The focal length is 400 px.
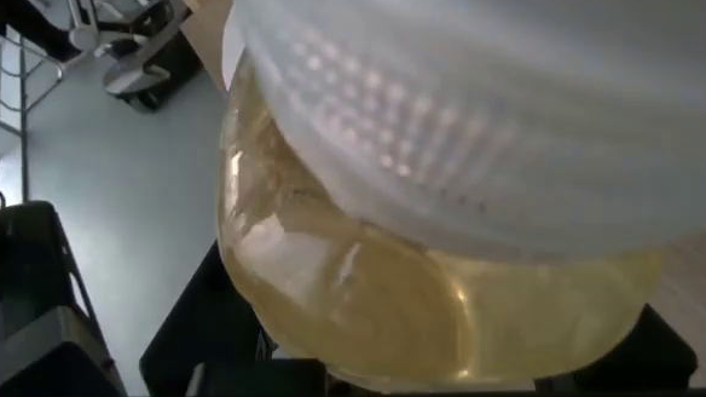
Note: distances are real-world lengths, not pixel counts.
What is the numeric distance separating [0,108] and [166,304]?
216.7cm

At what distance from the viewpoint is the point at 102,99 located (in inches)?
95.26

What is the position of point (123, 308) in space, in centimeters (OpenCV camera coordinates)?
(-91.8, 43.9, 158.5)

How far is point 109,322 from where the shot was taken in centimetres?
156.7

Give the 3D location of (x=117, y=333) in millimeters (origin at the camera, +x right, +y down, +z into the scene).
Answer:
(-910, 522, 1531)

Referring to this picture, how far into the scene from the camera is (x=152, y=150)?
1.998 metres

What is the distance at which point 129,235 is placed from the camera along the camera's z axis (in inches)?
69.63

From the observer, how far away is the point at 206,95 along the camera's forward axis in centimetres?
204.7

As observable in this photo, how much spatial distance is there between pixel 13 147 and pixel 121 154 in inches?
39.07

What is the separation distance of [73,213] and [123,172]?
32.5cm

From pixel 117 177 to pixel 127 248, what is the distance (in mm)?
472

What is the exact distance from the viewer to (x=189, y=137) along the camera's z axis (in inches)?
76.32

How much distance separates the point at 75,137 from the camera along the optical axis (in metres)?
2.321

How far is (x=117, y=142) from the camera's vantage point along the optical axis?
2148 millimetres

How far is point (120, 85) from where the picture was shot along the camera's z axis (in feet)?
6.365

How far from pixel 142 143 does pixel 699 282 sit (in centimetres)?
225.8

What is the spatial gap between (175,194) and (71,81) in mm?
1671

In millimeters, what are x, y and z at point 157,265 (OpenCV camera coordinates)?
(-803, 276, 1629)
